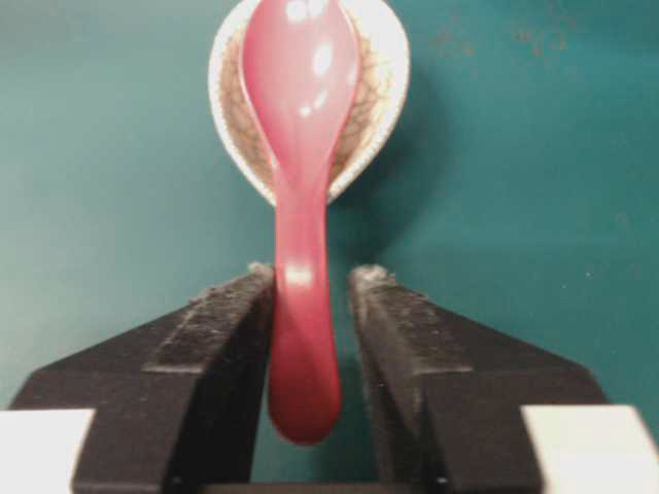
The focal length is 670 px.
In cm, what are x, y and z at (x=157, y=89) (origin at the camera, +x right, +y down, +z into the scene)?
(-6.2, -6.2, 24.7)

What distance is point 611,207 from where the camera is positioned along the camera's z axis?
215mm

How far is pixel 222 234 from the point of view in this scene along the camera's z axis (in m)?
0.215

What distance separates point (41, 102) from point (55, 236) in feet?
0.198

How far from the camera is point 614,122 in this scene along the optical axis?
9.10 inches

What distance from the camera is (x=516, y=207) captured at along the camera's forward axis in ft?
0.709

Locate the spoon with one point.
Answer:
[303, 196]

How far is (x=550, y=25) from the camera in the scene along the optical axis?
0.836ft

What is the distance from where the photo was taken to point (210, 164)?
22.9cm

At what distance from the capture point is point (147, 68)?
0.827 feet

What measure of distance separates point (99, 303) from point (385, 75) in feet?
0.376

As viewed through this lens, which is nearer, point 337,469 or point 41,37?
point 337,469

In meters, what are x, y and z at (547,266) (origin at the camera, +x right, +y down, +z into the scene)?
(0.068, 0.003, 0.205)

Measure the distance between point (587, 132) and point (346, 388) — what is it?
12.3cm

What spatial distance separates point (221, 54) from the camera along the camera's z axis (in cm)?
22.0

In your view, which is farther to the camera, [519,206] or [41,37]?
[41,37]

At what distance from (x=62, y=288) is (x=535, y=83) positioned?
0.176 meters

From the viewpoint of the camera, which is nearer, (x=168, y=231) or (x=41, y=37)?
(x=168, y=231)
